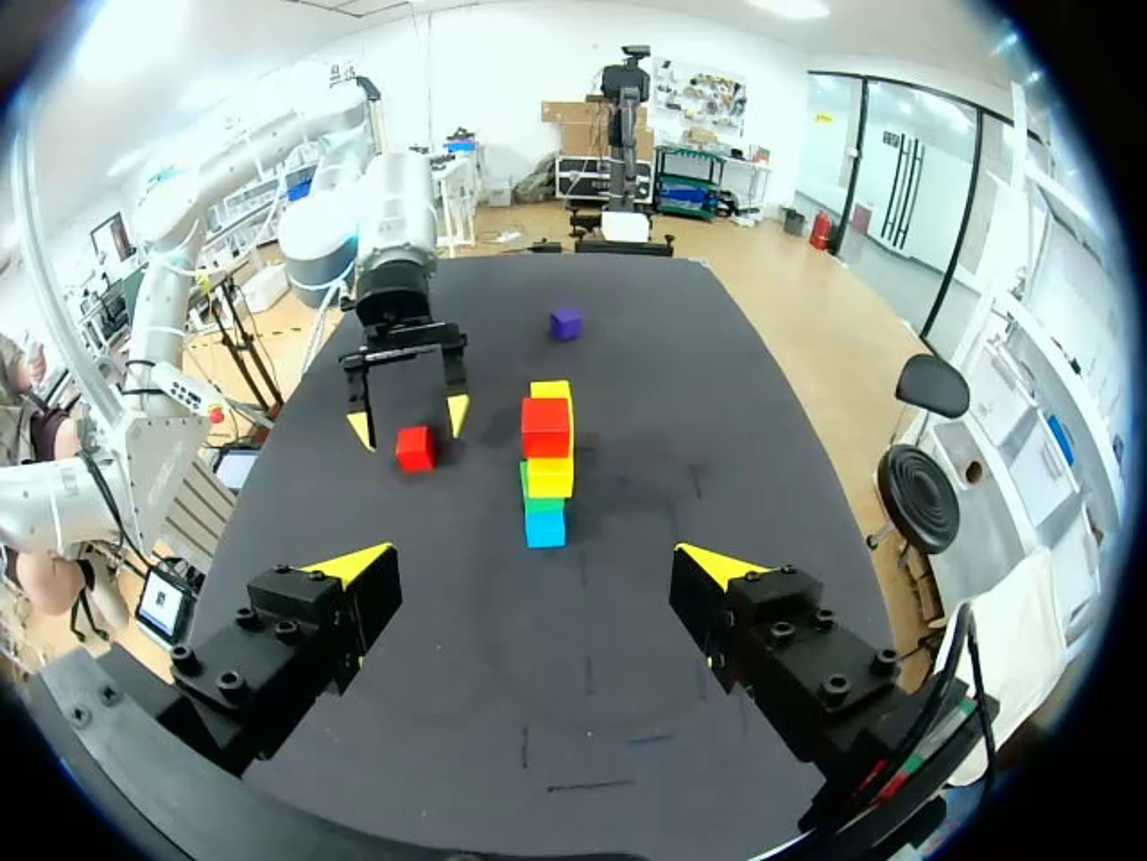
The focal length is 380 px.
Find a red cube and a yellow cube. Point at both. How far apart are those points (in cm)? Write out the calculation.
Red cube: at (543, 413), depth ≈ 24.3 cm
Yellow cube: at (547, 474), depth ≈ 25.4 cm
Gap in the image plane ≈ 4.1 cm
Depth gap = 25.4 − 24.3 = 1.1 cm
Total distance = √(gap in the image plane² + depth gap²) = √(4.1² + 1.1²) = 4.2 cm
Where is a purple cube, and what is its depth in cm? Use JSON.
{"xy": [563, 321], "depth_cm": 48.2}
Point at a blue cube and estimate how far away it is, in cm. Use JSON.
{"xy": [543, 524], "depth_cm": 28.9}
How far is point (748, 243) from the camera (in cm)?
299.4
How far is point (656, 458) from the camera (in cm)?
36.3
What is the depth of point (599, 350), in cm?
48.6
